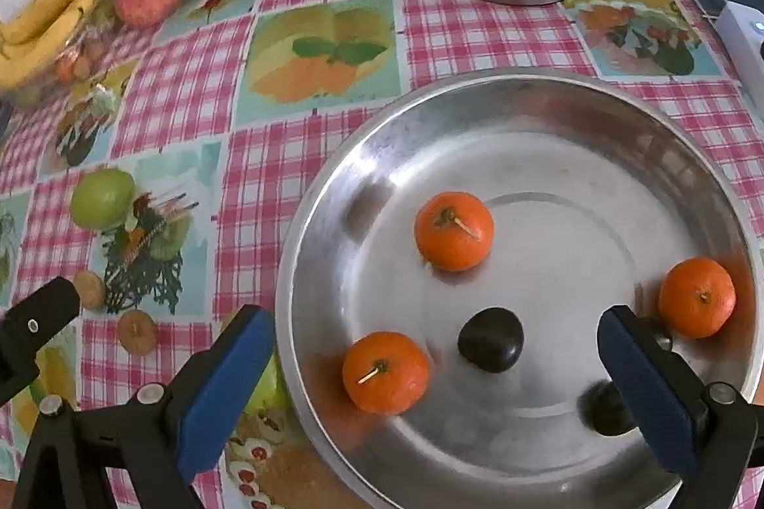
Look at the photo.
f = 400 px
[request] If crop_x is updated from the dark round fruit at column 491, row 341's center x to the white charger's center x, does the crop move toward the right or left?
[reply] Right
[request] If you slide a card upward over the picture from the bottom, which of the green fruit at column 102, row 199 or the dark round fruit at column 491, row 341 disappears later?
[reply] The green fruit
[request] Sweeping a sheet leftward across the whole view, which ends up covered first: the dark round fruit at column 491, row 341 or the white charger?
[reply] The white charger
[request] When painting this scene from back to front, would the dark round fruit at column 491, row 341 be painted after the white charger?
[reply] Yes
